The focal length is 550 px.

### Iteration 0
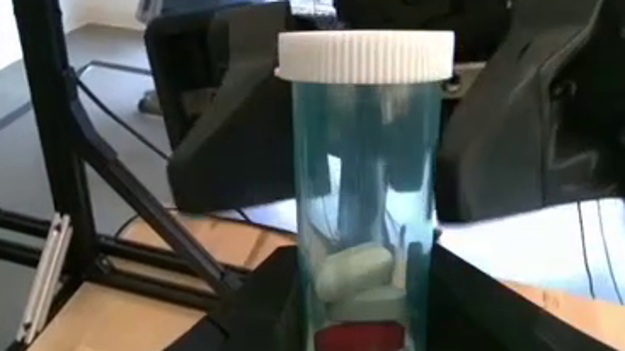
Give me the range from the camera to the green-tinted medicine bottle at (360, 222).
about 8.5 cm
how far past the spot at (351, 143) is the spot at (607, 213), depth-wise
about 232.4 cm
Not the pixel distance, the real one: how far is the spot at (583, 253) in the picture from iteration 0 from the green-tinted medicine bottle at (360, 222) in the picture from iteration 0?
about 234.0 cm
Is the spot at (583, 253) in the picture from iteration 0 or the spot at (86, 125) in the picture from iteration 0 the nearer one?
the spot at (86, 125) in the picture from iteration 0

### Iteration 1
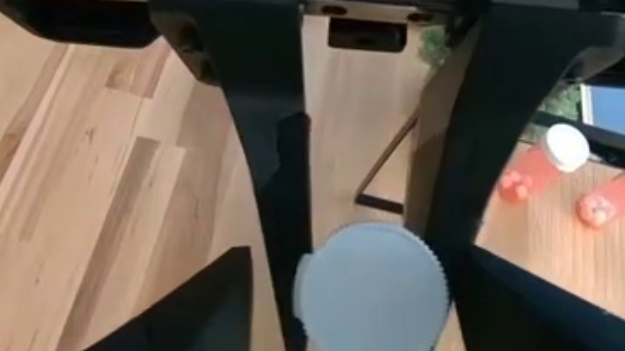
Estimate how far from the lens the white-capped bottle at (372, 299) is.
about 10.4 cm
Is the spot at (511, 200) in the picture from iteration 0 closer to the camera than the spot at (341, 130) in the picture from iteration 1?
yes

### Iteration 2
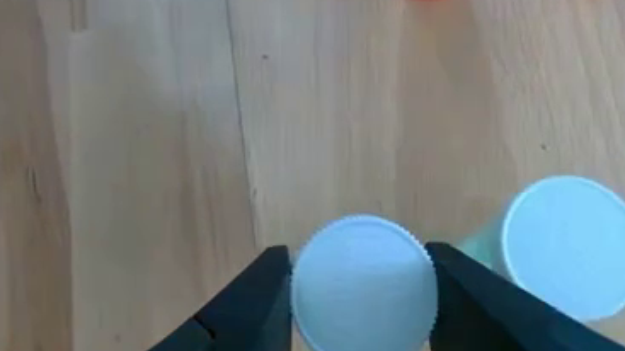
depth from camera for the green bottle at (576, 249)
about 9.9 cm
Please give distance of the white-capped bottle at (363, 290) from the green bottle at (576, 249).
about 3.9 cm
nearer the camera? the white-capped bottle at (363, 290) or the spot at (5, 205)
the white-capped bottle at (363, 290)
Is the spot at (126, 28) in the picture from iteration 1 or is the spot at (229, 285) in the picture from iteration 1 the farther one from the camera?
the spot at (126, 28) in the picture from iteration 1
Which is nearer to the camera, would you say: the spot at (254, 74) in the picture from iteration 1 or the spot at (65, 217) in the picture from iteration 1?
the spot at (254, 74) in the picture from iteration 1
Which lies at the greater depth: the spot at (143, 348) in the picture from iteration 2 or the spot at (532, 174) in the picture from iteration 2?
the spot at (143, 348) in the picture from iteration 2
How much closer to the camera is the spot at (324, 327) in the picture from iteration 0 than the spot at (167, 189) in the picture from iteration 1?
38.2 cm
